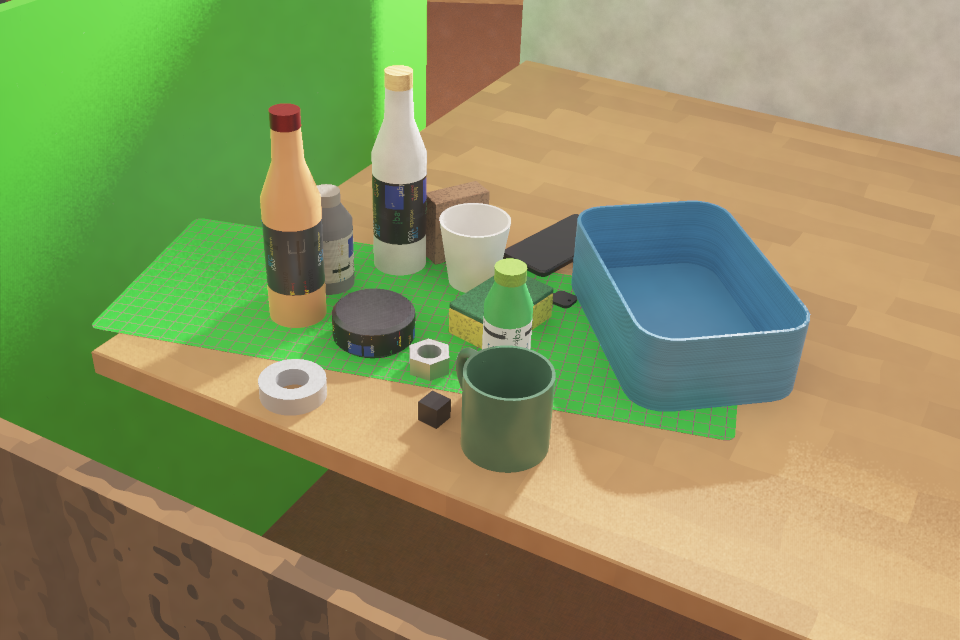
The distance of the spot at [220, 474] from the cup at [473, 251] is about seventy-eight centimetres.
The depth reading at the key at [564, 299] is one hundred nineteen centimetres.
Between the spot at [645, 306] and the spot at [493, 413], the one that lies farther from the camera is the spot at [645, 306].
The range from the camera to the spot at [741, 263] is one hundred eighteen centimetres.
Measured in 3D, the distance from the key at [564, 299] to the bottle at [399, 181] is twenty-two centimetres.
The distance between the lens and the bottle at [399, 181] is one hundred sixteen centimetres.
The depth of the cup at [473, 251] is one hundred sixteen centimetres.
